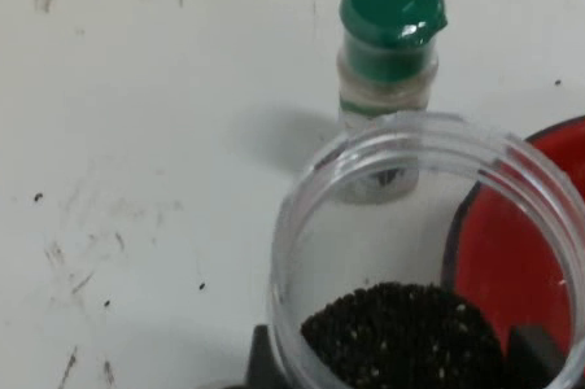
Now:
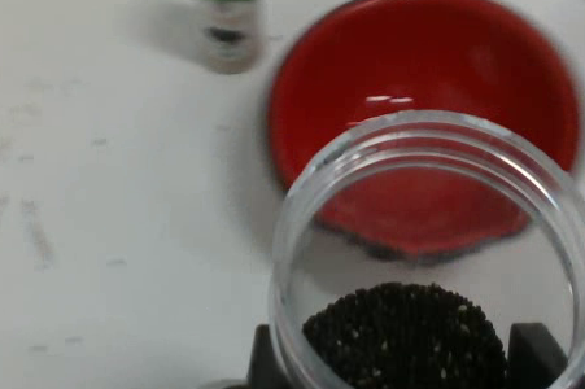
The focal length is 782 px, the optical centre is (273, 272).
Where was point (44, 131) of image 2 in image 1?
[136, 269]
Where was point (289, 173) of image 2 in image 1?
hidden
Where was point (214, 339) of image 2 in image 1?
out of view
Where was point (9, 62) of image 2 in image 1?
[99, 178]
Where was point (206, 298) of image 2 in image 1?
out of view
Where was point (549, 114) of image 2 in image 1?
out of view
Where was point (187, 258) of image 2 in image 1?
out of view
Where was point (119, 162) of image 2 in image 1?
[231, 316]
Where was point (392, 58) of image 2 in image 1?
out of view
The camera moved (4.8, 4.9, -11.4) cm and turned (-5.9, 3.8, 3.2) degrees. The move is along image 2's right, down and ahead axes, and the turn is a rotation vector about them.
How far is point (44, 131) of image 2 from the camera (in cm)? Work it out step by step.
Same point in image 1: (136, 269)
Lens distortion: small
Corrected for the turn = (136, 269) rotated by (5.9, -3.8, -3.2) degrees = (79, 197)
Parallax in y = 197 - 131 = 66 px
Pixels from centre = 197 - 272 = -75 px
Depth = (focal length · move down - pixels from centre · move ahead) / parallax = (782 · 4.9 - (-75) · (-11.4)) / 66 = (3831.8 - 855) / 66 = 2976.8 / 66 = 45.1 cm
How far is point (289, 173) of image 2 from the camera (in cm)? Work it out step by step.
Same point in image 1: hidden, so can't triangulate
Estimated depth ≈ 37.1 cm
